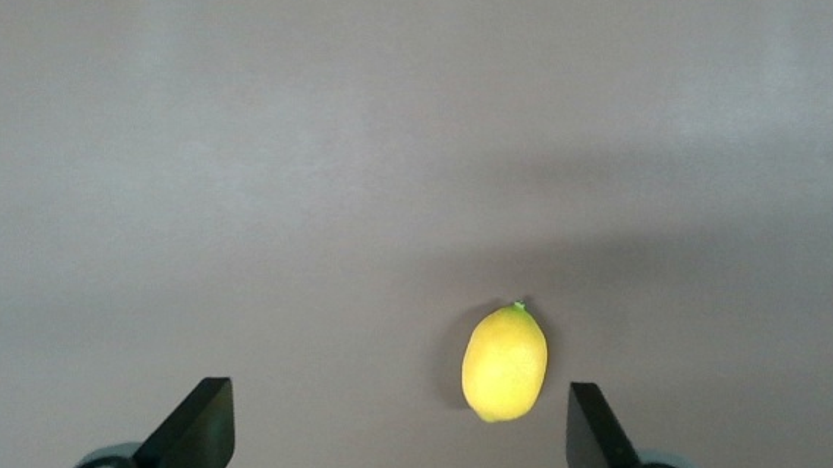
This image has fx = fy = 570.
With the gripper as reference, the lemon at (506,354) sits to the right.
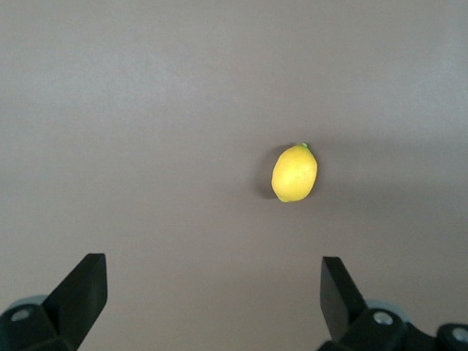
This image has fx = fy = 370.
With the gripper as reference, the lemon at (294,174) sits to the right.
